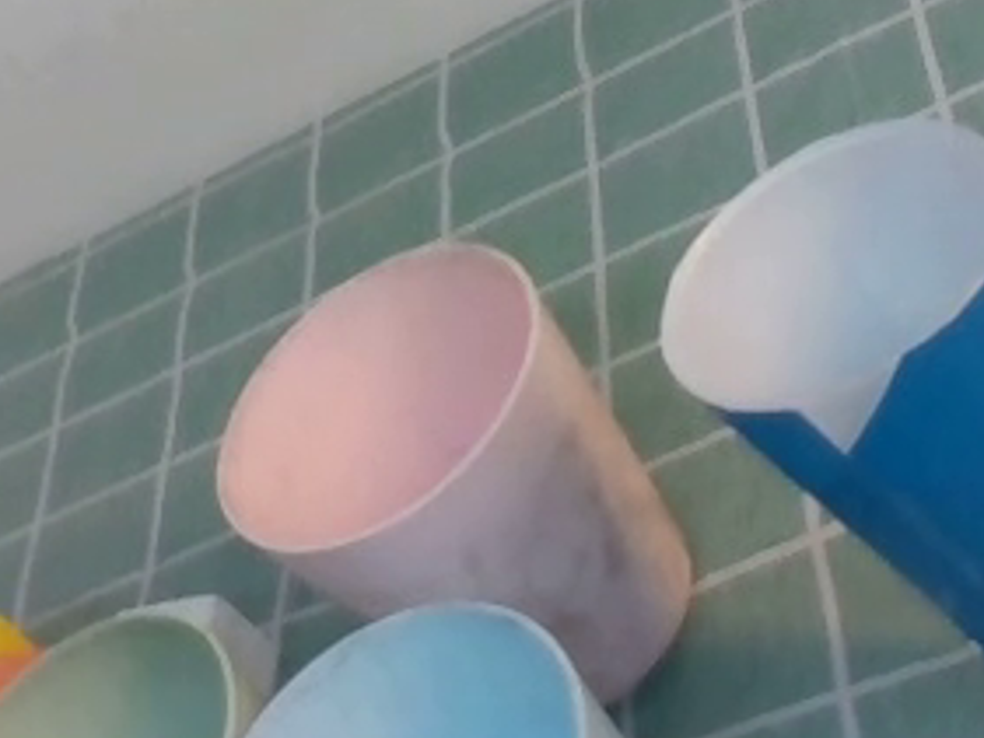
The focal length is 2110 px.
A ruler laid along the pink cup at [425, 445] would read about 4.1 inches.
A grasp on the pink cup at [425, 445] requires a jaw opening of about 2.4 inches.
